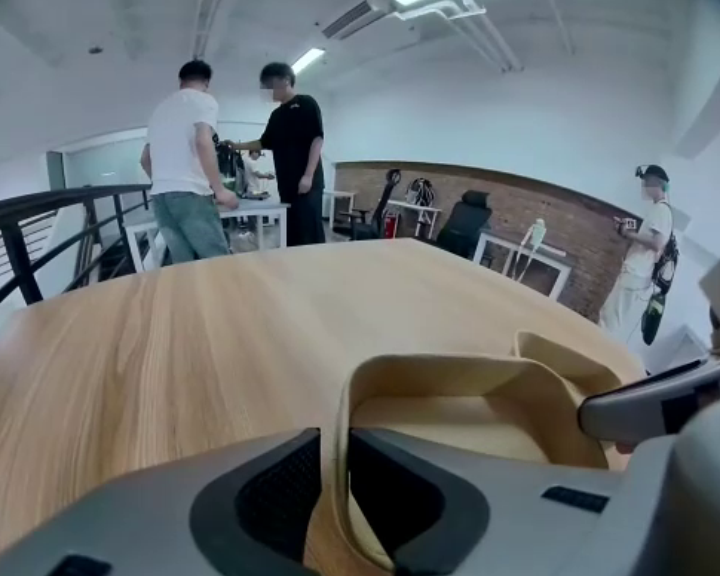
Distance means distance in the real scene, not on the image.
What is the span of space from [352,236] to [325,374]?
230.7 centimetres

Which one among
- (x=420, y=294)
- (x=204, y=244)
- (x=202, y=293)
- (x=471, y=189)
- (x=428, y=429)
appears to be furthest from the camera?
(x=471, y=189)

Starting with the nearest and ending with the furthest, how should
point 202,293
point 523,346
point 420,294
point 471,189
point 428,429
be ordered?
point 428,429 < point 523,346 < point 202,293 < point 420,294 < point 471,189

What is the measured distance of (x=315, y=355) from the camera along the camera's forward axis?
220 millimetres

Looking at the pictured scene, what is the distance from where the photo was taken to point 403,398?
0.466 feet

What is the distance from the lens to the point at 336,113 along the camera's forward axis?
423.5cm

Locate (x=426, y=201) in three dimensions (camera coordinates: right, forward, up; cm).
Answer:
(99.3, 322.5, 129.4)

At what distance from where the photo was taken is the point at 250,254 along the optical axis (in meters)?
0.47

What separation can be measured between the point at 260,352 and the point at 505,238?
192.9cm

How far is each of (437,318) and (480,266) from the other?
41.7cm

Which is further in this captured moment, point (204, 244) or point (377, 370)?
point (204, 244)

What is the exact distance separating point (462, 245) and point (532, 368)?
7.075 feet

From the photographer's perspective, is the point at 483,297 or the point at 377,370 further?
the point at 483,297

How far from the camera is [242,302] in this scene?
293 millimetres

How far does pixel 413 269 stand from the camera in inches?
20.12

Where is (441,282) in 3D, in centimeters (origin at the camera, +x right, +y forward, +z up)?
(17.2, 46.2, 1.3)

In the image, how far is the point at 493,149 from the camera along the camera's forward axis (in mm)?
2358

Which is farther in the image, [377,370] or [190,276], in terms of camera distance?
[190,276]

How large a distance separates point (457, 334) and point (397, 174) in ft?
7.75

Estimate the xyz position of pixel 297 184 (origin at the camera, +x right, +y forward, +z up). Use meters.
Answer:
(-0.452, 1.585, 0.787)

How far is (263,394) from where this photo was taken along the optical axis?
166 mm

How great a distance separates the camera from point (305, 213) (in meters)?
1.63

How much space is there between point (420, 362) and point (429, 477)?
8.5cm
